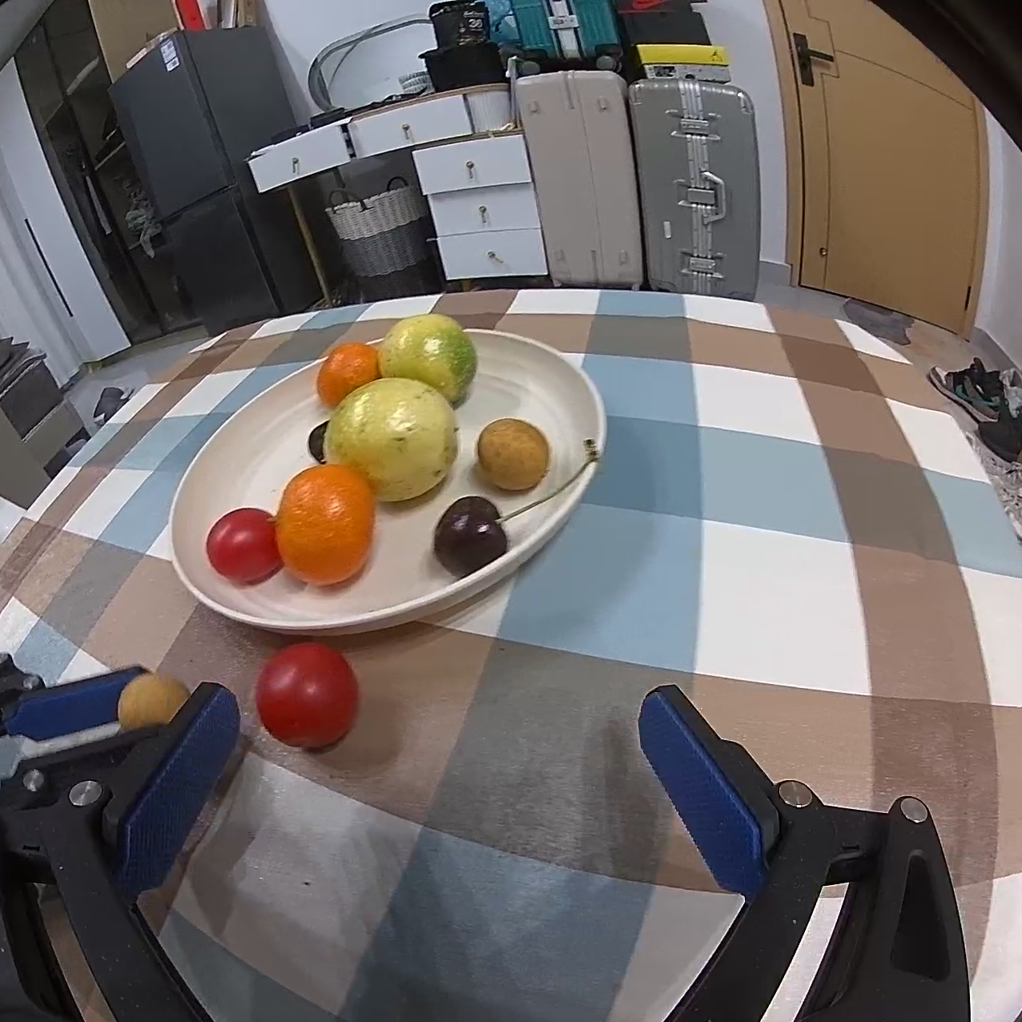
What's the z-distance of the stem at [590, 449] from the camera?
157mm
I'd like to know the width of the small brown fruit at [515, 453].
27mm
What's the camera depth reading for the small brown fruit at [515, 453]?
176mm
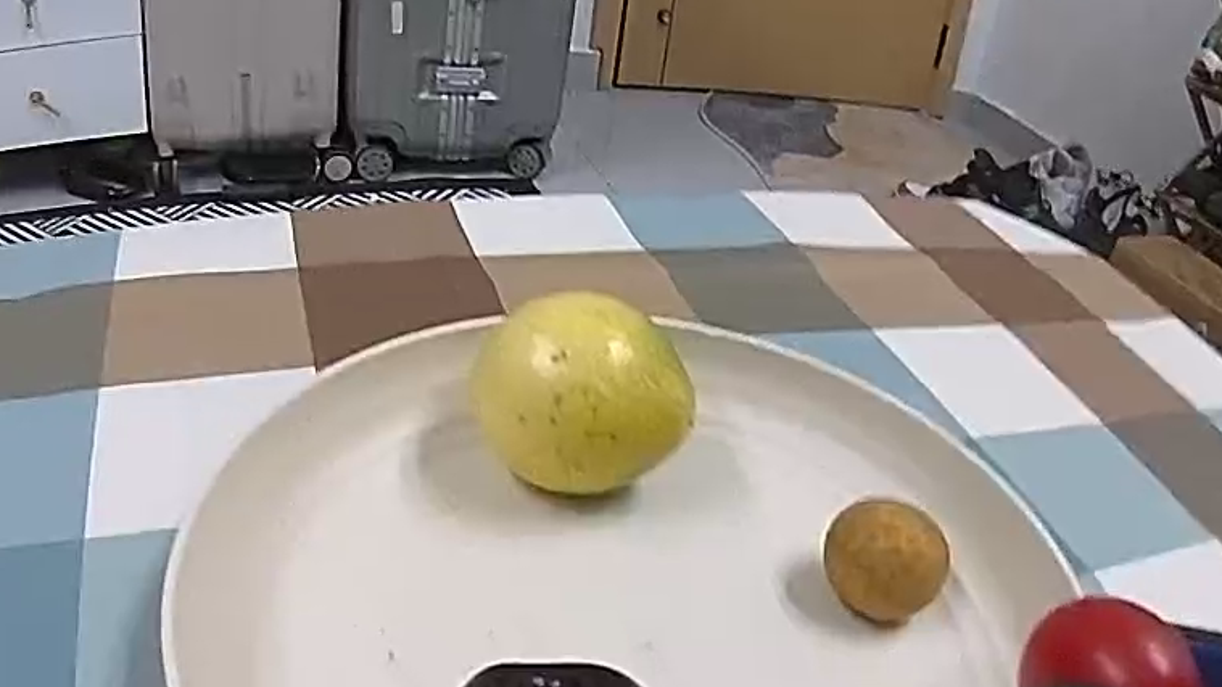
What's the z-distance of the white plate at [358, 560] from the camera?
221mm
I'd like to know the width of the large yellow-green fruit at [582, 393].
47mm
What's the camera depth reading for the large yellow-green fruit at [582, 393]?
218mm
